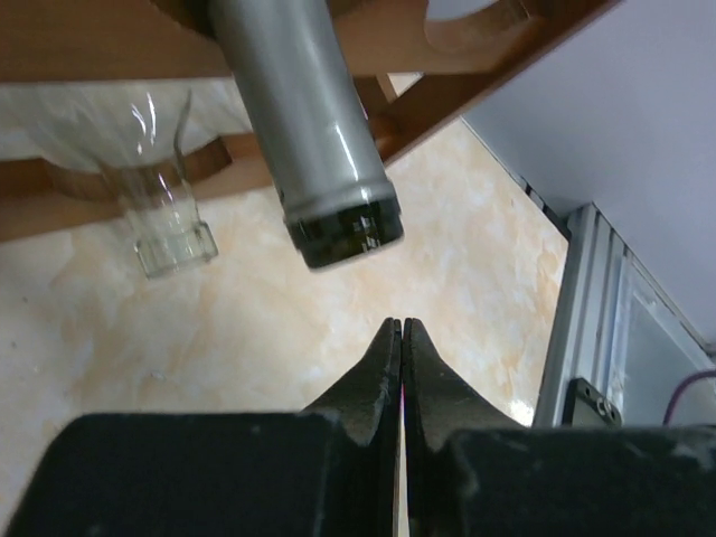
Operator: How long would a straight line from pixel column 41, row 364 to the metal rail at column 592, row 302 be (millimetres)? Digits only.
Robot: 440
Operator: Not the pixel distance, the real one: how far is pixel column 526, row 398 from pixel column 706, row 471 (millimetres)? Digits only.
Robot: 360
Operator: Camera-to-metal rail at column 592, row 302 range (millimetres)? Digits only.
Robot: 459
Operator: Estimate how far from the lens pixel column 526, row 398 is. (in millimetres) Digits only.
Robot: 362
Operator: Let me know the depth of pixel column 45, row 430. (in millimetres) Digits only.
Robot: 195
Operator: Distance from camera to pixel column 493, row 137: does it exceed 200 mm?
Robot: yes
